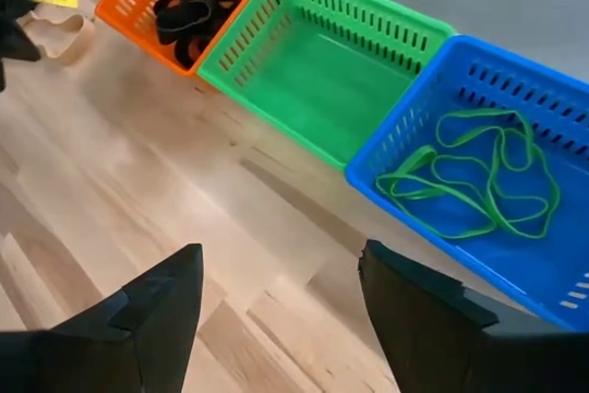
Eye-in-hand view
Along the gripper's pointing direction, the blue basket at pixel (507, 174) lies ahead of the fingertips by 0.131 metres.
In the left-right direction, the blue basket at pixel (507, 174) is displaced from the claw by 0.160 metres to the right.
